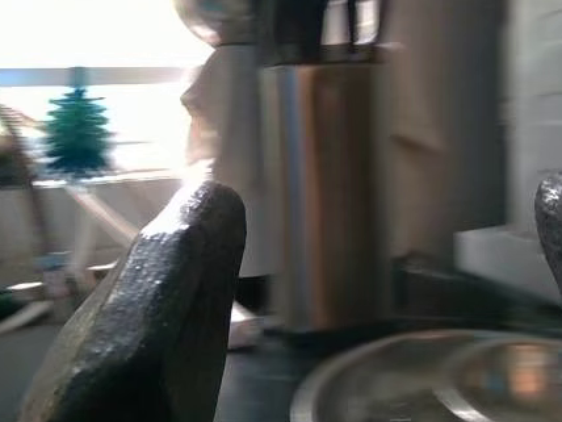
Give me the direct distance from point (139, 66) to point (184, 221). [cm] No need to be exact. Number only.
59

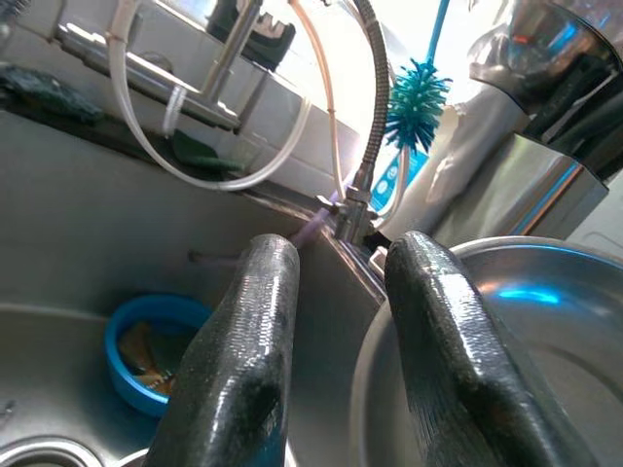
Give me the direct distance from point (495, 126) to point (15, 343). [cm] No need to be exact. Number only.
58

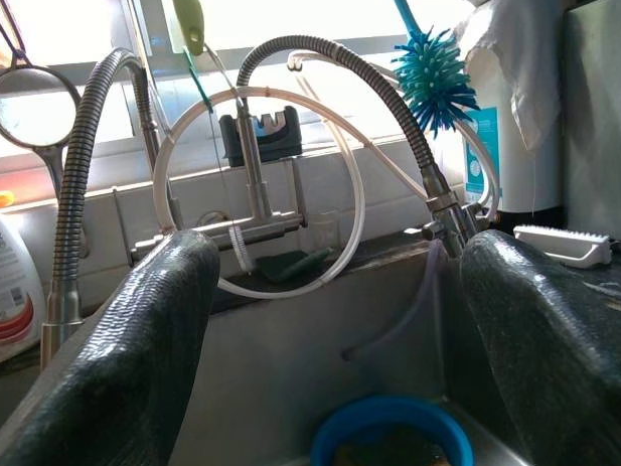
Give me the direct distance from point (263, 414) to point (436, 87). [cm] No need to be exact. Number only.
37

